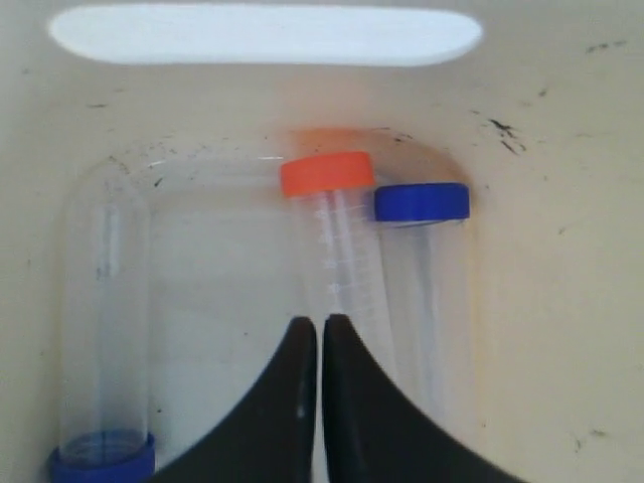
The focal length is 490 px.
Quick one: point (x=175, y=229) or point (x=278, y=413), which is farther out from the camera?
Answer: point (x=175, y=229)
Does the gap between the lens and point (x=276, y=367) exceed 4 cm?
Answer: yep
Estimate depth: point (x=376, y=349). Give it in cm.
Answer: 19.5 cm
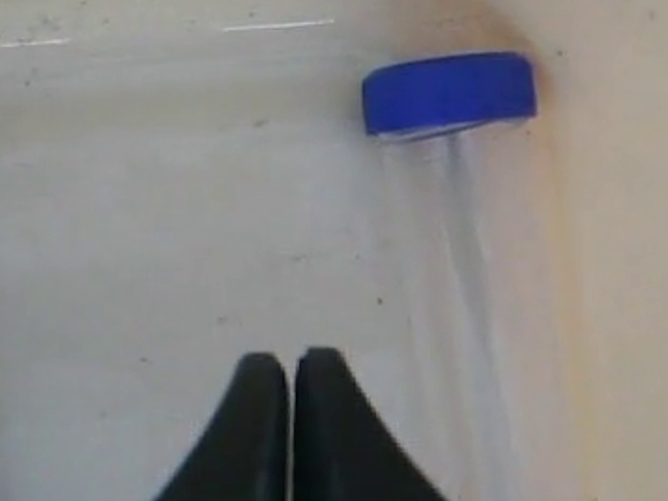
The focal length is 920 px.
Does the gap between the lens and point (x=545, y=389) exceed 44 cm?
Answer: nope
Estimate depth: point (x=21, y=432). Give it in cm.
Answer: 19.7 cm
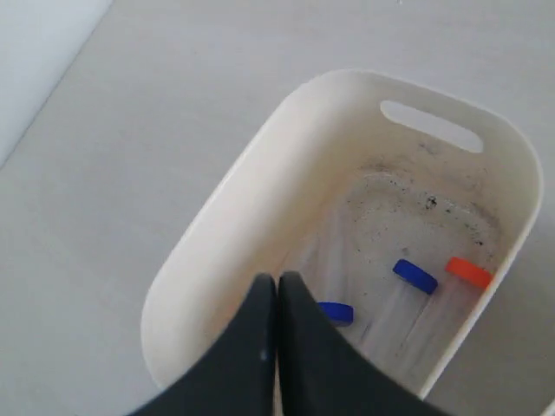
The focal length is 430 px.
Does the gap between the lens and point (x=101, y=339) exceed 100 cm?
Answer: nope
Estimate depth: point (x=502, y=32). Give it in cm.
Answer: 39.1 cm
